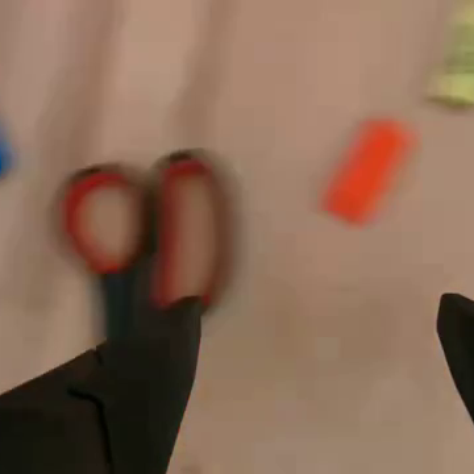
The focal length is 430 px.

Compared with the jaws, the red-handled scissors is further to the left in the image.
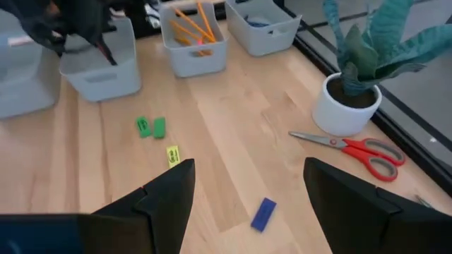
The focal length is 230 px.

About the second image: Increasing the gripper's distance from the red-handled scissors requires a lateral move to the left.
